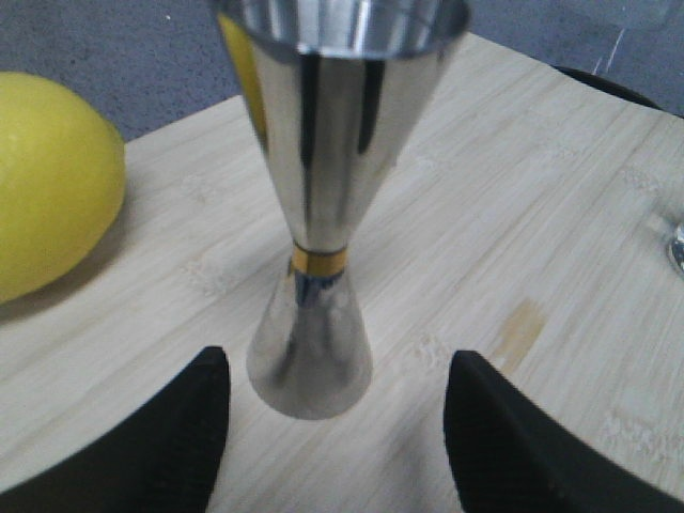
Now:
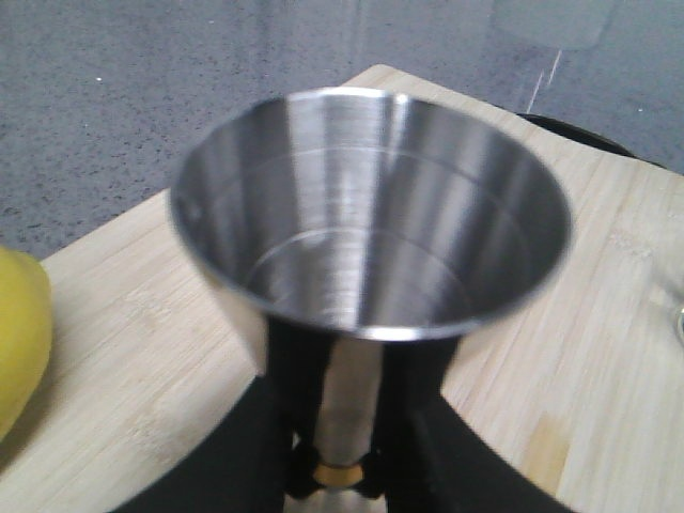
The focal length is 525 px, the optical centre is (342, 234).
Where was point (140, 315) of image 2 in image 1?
[194, 194]
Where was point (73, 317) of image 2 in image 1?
[140, 190]
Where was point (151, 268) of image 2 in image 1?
[204, 161]
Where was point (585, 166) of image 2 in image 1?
[608, 112]
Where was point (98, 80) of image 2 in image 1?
[168, 18]
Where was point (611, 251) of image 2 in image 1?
[618, 184]
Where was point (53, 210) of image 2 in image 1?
[126, 117]
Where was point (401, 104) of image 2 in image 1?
out of view
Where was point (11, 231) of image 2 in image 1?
hidden
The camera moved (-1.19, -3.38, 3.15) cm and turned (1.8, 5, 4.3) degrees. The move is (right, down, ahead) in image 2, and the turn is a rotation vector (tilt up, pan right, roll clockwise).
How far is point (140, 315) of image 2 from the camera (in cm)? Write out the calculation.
In image 1: (194, 194)
Lens distortion: small
Without the rotation = (194, 194) rotated by (-1.8, -5, -4.3) degrees = (141, 223)
Shift in y = 223 - 315 = -92 px
Pixels from centre = 223 - 234 = -11 px
Depth = (focal length * move down - pixels from centre * move ahead) / shift = (525 * (-3.38) - (-11) * 3.15) / (-92) = (-1774.5 - (-34.65)) / (-92) = -1739.85 / (-92) = 18.9 cm
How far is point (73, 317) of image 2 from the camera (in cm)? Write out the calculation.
In image 1: (140, 190)
Lens distortion: small
Without the rotation = (140, 190) rotated by (-1.8, -5, -4.3) degrees = (84, 223)
Shift in y = 223 - 317 = -94 px
Pixels from centre = 223 - 234 = -11 px
Depth = (focal length * move down - pixels from centre * move ahead) / shift = (525 * (-3.38) - (-11) * 3.15) / (-94) = (-1774.5 - (-34.65)) / (-94) = -1739.85 / (-94) = 18.5 cm
